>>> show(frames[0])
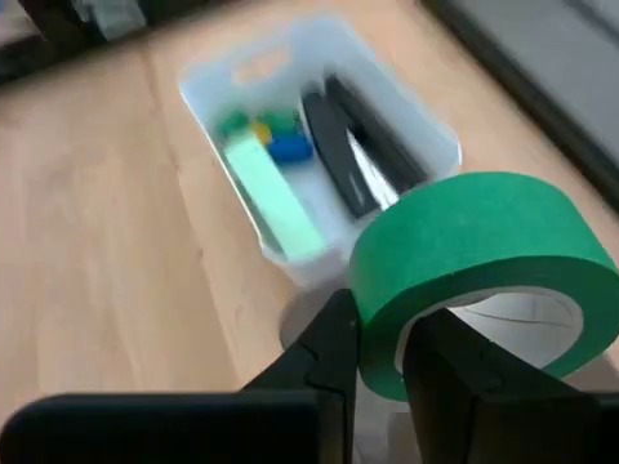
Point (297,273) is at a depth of 24.4 cm.
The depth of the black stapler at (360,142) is 33.4 cm.
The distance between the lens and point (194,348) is 30.9 cm.
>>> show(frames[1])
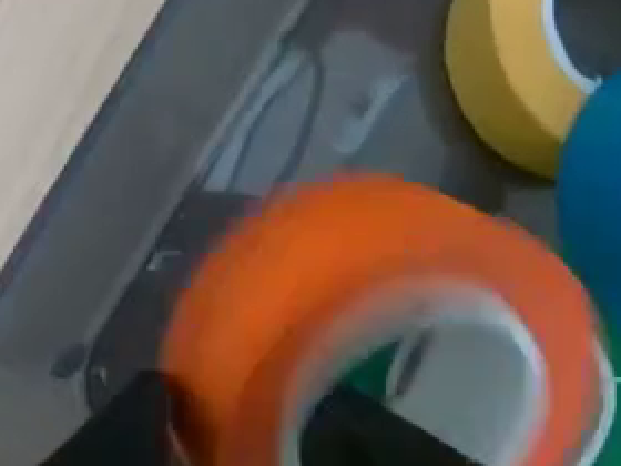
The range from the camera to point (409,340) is 10.5 cm.
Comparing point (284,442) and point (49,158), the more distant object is point (49,158).
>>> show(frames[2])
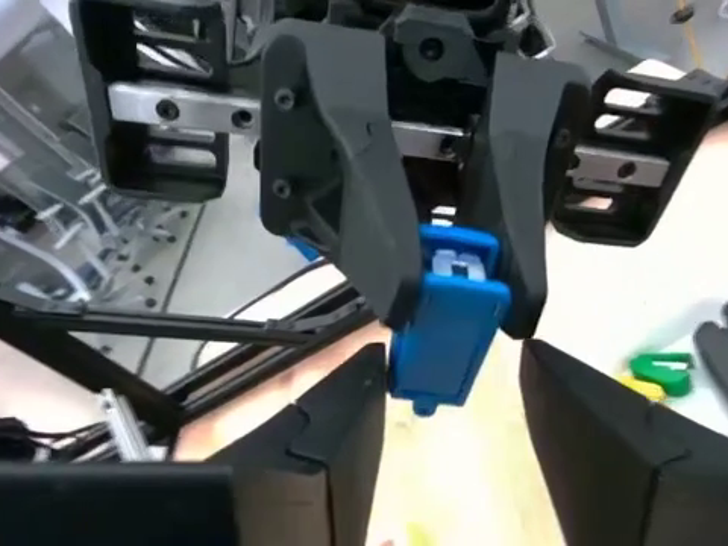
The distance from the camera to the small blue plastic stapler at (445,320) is 8.9 cm.
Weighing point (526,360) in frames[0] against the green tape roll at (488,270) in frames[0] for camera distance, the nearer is the green tape roll at (488,270) in frames[0].
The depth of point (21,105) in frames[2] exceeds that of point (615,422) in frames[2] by 383.8 cm.
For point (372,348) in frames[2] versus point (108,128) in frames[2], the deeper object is point (108,128) in frames[2].
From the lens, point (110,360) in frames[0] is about 31.6 cm away.
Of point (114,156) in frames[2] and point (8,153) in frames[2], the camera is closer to point (114,156) in frames[2].
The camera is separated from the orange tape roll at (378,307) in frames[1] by 9.7 cm.
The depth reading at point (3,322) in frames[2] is 51.6 cm.
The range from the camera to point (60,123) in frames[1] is 15.5 cm.
